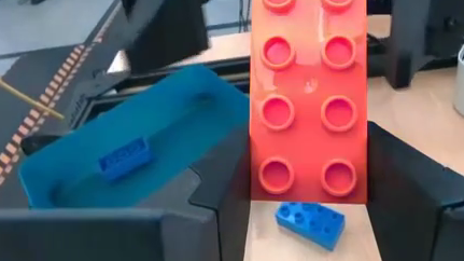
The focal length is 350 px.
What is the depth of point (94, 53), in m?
2.398
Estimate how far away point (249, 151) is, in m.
0.090
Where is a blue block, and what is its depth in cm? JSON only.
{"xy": [129, 156], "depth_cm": 43.4}
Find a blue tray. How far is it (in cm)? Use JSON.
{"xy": [184, 113], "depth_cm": 51.1}
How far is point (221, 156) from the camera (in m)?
0.081
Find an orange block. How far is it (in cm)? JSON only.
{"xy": [308, 57], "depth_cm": 9.6}
